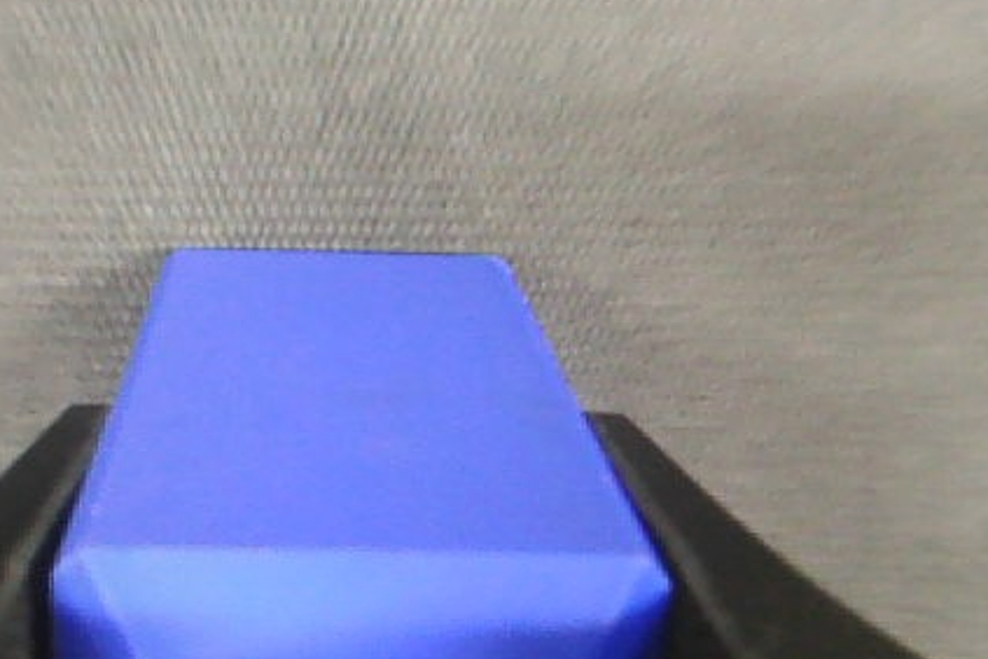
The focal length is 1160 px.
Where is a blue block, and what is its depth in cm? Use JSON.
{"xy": [360, 573], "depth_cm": 8.3}
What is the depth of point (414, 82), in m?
0.167
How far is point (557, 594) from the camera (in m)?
0.083
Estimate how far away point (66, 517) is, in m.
0.091
